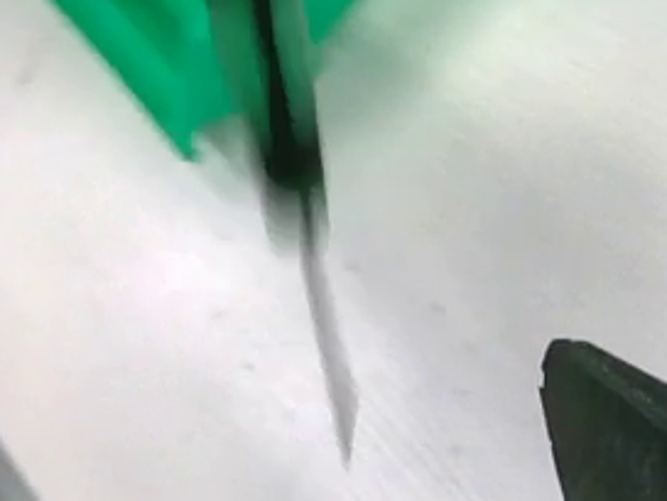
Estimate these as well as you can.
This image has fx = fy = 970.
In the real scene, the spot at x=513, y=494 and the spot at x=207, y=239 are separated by 6 in, point to point.
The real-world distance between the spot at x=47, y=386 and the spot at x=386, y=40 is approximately 8 in.
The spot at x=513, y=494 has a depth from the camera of 13 in.
